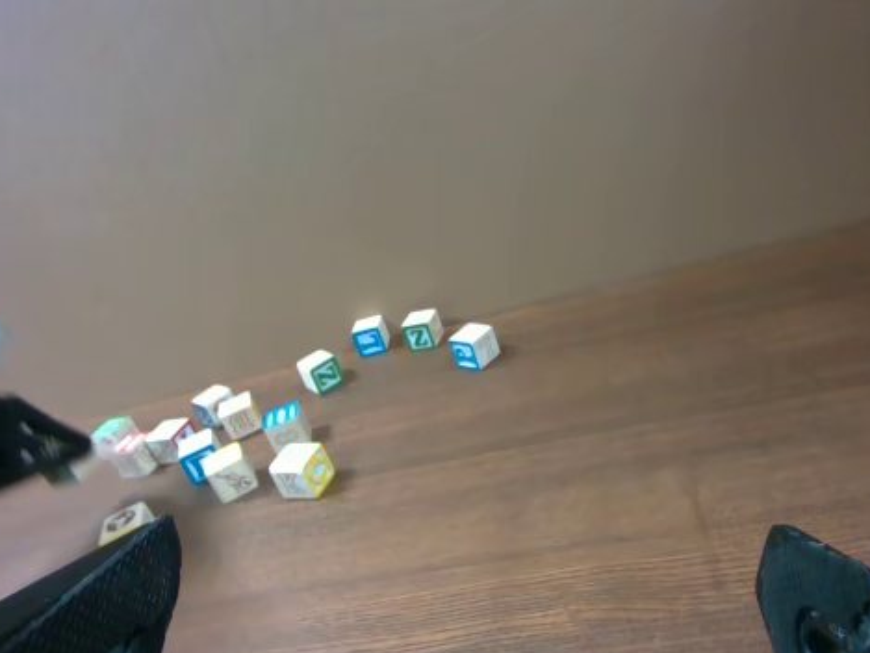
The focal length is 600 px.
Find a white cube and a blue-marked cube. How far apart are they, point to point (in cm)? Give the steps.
White cube: pixel (229, 472), depth: about 46.0 cm
Blue-marked cube: pixel (197, 446), depth: about 50.1 cm
Gap in the image plane: about 4.5 cm
Depth gap = 50.1 - 46.0 = 4.1 cm
Straight-line distance = sqrt(gap in the image plane^2 + depth gap^2) = sqrt(4.5^2 + 4.1^2) = 6.1 cm
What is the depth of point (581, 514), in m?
0.349
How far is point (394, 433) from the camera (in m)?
0.487
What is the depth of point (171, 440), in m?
0.536
